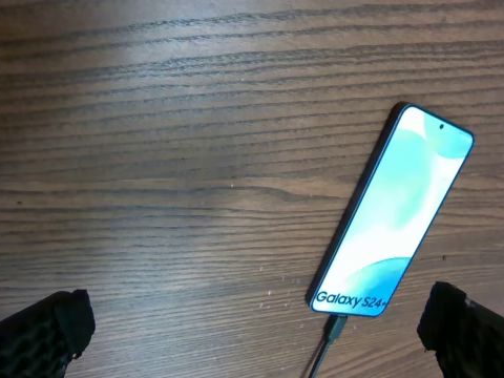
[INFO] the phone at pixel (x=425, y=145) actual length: 16 centimeters.
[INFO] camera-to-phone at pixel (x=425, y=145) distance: 23 centimeters.
